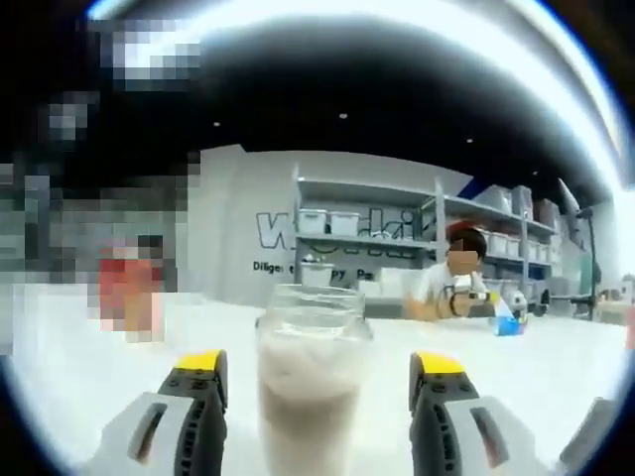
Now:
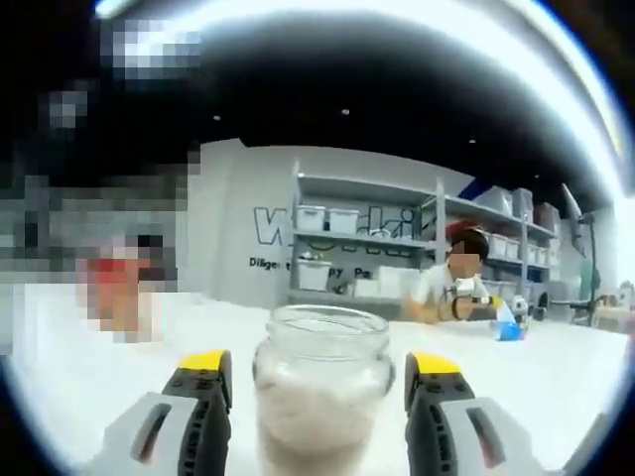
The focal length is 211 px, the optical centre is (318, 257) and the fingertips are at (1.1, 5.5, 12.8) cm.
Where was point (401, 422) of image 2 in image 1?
[405, 421]
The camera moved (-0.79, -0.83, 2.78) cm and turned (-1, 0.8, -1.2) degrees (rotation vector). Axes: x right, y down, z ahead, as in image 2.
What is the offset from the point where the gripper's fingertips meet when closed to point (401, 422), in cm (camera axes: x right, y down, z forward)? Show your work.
Same point in image 1: (405, 421)
Lens distortion: too large to triangulate
Depth by eye ~ 19.1 cm
Right of the camera ~ 10.5 cm
Down from the camera ~ 21.1 cm
From the fingertips = (right, down, depth) - fingertips = (10.5, 21.1, 19.1) - (1.1, 5.5, 12.8) = (9.4, 15.6, 6.3) cm
Between the fingers? no
